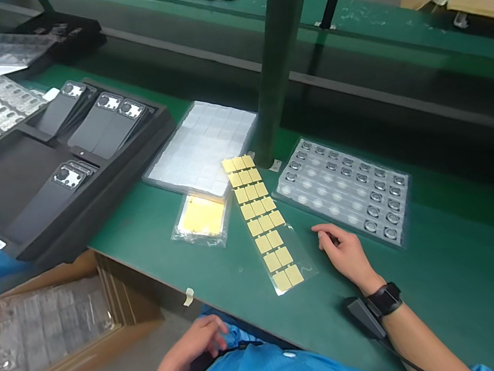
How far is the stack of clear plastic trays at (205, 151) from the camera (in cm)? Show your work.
Endpoints: (218, 104), (181, 193)
Actual size ≈ 27.0 cm
Size in the image = √((218 − 181)² + (193 − 104)²) = 96 px
Focal length ≈ 210 px
Distance from the camera = focal length × actual size / size in the image = 210 × 27.0 / 96 = 59.1 cm
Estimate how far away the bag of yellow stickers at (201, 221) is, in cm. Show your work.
Endpoints: (175, 223), (228, 223)
Actual size ≈ 12.4 cm
Size in the image = 228 − 175 = 53 px
Distance from the camera = focal length × actual size / size in the image = 210 × 12.4 / 53 = 49.1 cm
